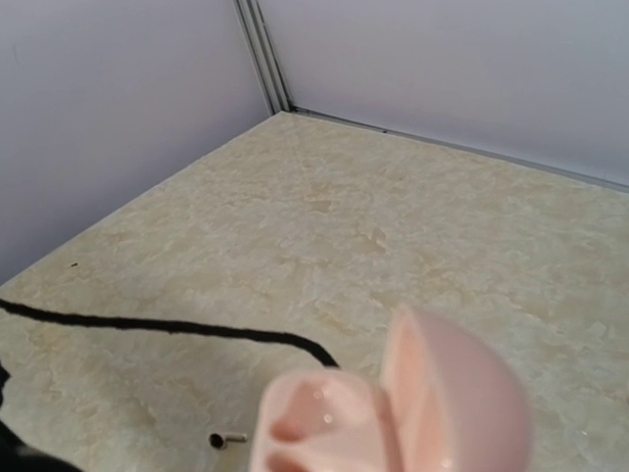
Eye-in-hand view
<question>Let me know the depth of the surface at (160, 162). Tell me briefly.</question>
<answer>About 92.0cm from the camera.</answer>
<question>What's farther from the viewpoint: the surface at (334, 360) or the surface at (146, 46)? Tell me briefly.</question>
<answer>The surface at (146, 46) is farther.</answer>
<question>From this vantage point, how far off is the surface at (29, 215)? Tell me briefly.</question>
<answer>About 78.7cm from the camera.</answer>
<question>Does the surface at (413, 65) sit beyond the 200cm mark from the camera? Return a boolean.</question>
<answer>False</answer>
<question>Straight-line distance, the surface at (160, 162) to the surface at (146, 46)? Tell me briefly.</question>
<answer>It comes to 20.9cm.</answer>
